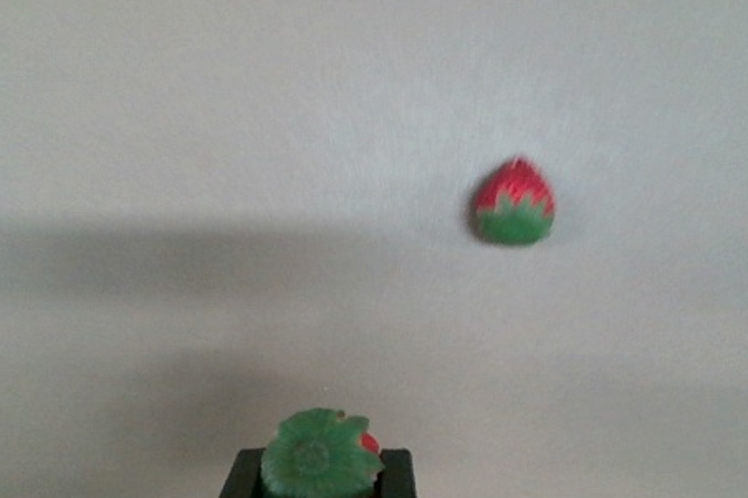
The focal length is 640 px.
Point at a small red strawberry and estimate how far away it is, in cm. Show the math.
Location: (320, 467)
Edge pixels: (263, 481), (375, 485)
Size in the image = sqrt((375 - 263)**2 + (485 - 481)**2) = 112 px
True size ~ 2.4 cm
Depth = focal length * true size / size in the image = 640 * 2.4 / 112 = 13.7 cm
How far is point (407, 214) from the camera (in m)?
0.270
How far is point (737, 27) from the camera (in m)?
0.265
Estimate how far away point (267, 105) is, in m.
0.264
